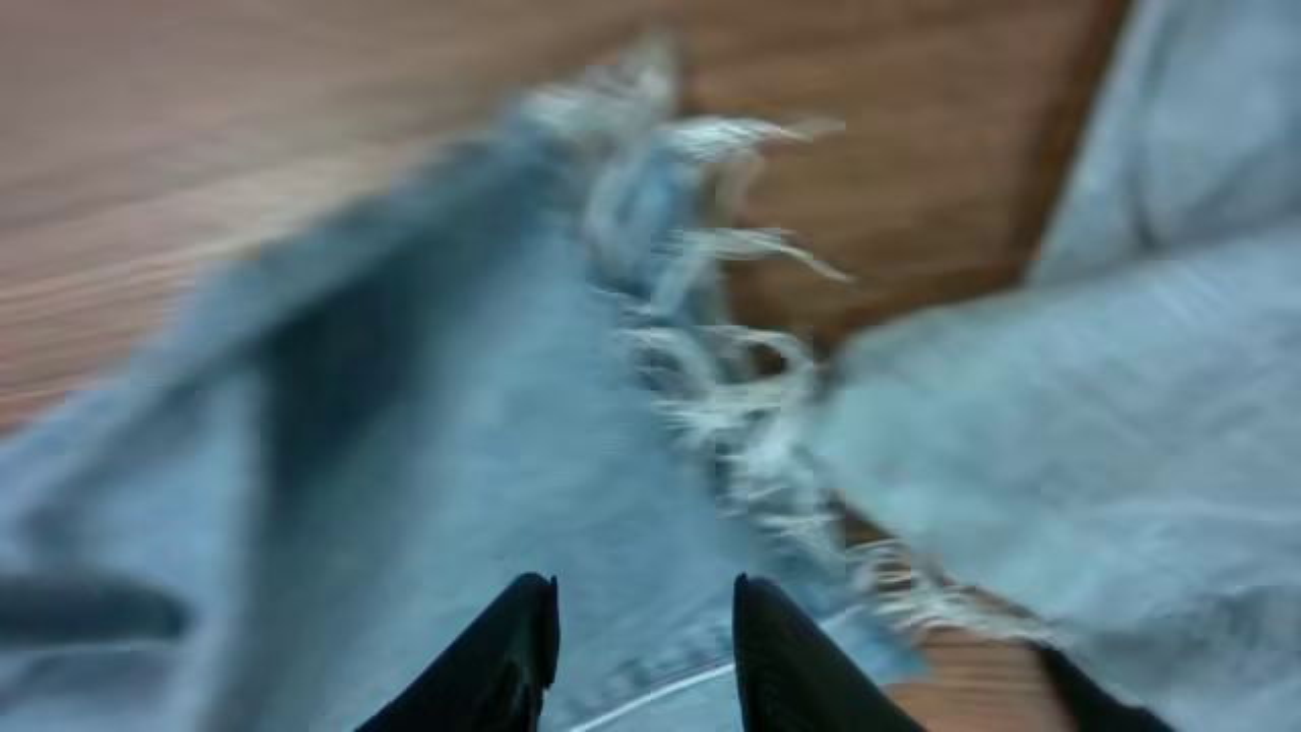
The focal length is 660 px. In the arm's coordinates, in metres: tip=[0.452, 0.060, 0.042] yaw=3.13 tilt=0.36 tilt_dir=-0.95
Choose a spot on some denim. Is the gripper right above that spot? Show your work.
Denim: at (450, 448)
Spot straight below the gripper: (693, 495)
Error right in the image ~ -0.058 m
Error up in the image ~ 0.006 m
Image right, in the arm's axes = (cos(yaw), sin(yaw)) = (cos(3.13), sin(3.13)) = (-1.000, 0.012)
Image up, in the arm's axes = (-sin(yaw), cos(yaw)) = (-0.012, -1.000)
Move = error right * image right + error up * image up = -0.058 * (-1.000, 0.012) + 0.006 * (-0.012, -1.000) = (0.058, -0.007) m
Target = tip + move = (0.452, 0.060) + (0.058, -0.007) = (0.510, 0.053) m
Distance to move = sqrt(0.058**2 + (-0.007)**2) = 0.058 m
Lined up (within 0.02 m)? 0.058 >= 0.02, so no
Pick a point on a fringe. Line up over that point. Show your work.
Fringe: at (700, 306)
Spot straight below the gripper: (693, 495)
Error right in the image ~ 0.002 m
Error up in the image ~ 0.041 m
Image right, in the arm's axes = (cos(yaw), sin(yaw)) = (cos(3.13), sin(3.13)) = (-1.000, 0.012)
Image up, in the arm's axes = (-sin(yaw), cos(yaw)) = (-0.012, -1.000)
Move = error right * image right + error up * image up = 0.002 * (-1.000, 0.012) + 0.041 * (-0.012, -1.000) = (-0.002, -0.041) m
Target = tip + move = (0.452, 0.060) + (-0.002, -0.041) = (0.450, 0.019) m
Distance to move = sqrt((-0.002)**2 + (-0.041)**2) = 0.041 m
Already lined up (within 0.02 m)? 0.041 >= 0.02, so no
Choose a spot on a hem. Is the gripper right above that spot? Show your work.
Hem: at (757, 423)
Spot straight below the gripper: (693, 495)
Error right in the image ~ 0.014 m
Error up in the image ~ 0.018 m
Image right, in the arm's axes = (cos(yaw), sin(yaw)) = (cos(3.13), sin(3.13)) = (-1.000, 0.012)
Image up, in the arm's axes = (-sin(yaw), cos(yaw)) = (-0.012, -1.000)
Move = error right * image right + error up * image up = 0.014 * (-1.000, 0.012) + 0.018 * (-0.012, -1.000) = (-0.014, -0.018) m
Target = tip + move = (0.452, 0.060) + (-0.014, -0.018) = (0.438, 0.042) m
Distance to move = sqrt((-0.014)**2 + (-0.018)**2) = 0.023 m
Lined up (within 0.02 m)? 0.023 >= 0.02, so no
